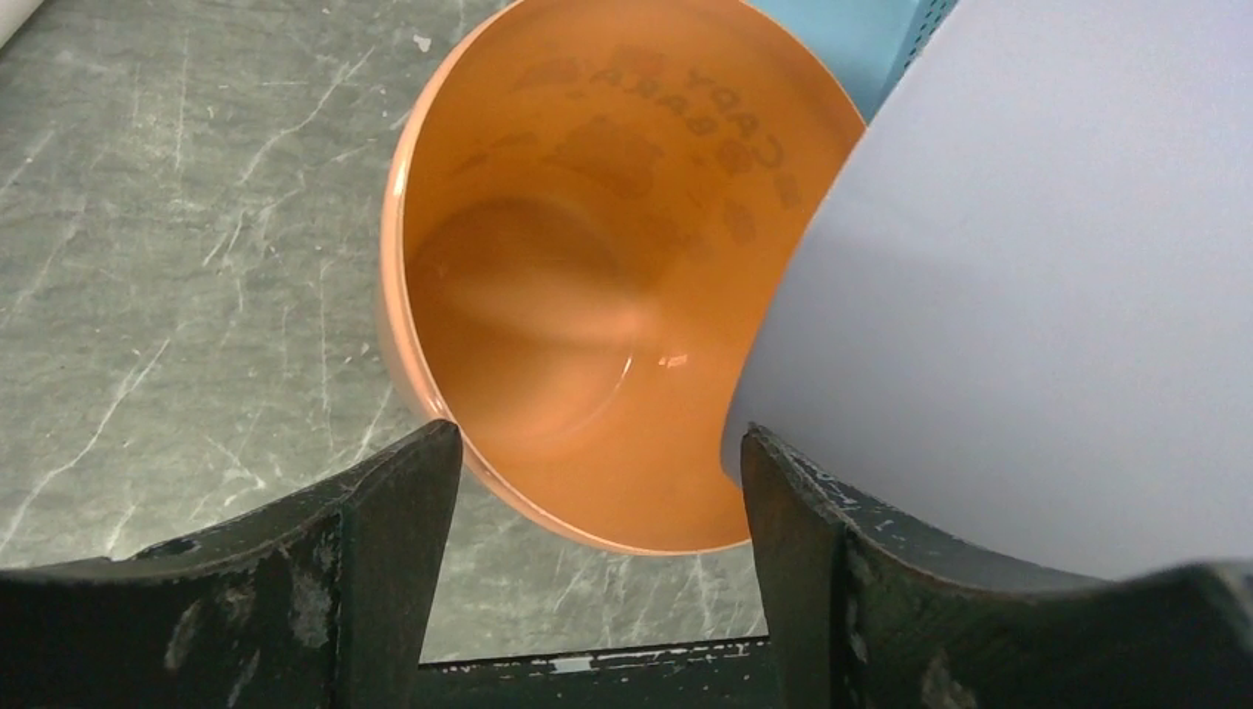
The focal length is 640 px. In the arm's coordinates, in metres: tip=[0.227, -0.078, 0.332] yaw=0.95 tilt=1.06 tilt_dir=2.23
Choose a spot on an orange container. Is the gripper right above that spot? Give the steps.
Orange container: pixel (633, 132)
Where the gripper would land: (398, 424)
Offset right in the image ≈ 0.098 m
Offset up in the image ≈ 0.167 m
Image right, in the arm's axes = (cos(yaw), sin(yaw)) = (cos(0.95), sin(0.95)) = (0.582, 0.813)
Image up, in the arm's axes = (-sin(yaw), cos(yaw)) = (-0.813, 0.582)
Move = offset right · image right + offset up · image up = 0.098 · (0.582, 0.813) + 0.167 · (-0.813, 0.582) = (-0.079, 0.177) m
Goal = tip + move = (0.227, -0.078) + (-0.079, 0.177) = (0.148, 0.099) m
Distance to move = √((-0.079)² + 0.177²) = 0.194 m
Lined up (within 0.02 m)? 0.194 ≥ 0.02, so no
